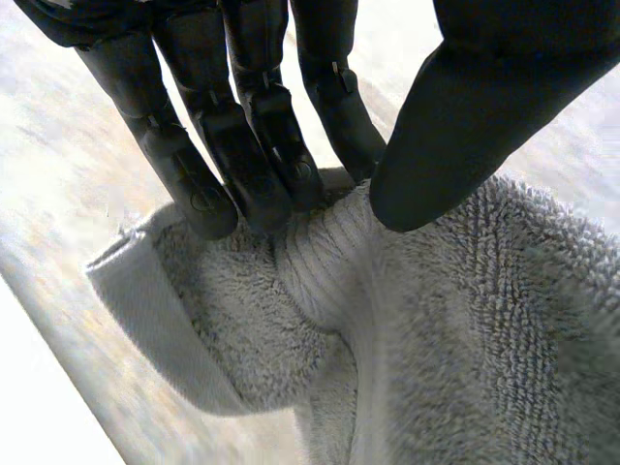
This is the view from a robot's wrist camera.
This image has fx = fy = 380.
how far away is the spot at pixel x=595, y=114 from the camera in this shot
Give it in centimetres. Leave out the unit.

58.4

distance from camera to the spot at pixel x=121, y=415 in centimetres? Leave out the unit.

53.6

Tell me the distance between the spot at pixel x=70, y=415 and the spot at pixel x=111, y=413. Give it in centimetres. Leave out the unit.

6.0

Can you estimate how far the spot at pixel x=121, y=415 is from the spot at pixel x=595, y=114 in centimetres? Leave out the unit.

83.9

Next, the distance between the spot at pixel x=119, y=387 and the spot at pixel x=180, y=446. Give it in centimetres. Leave out the unit.

12.3

Camera distance of the spot at pixel x=70, y=415 in centimetres? Leave out the unit.

53.8

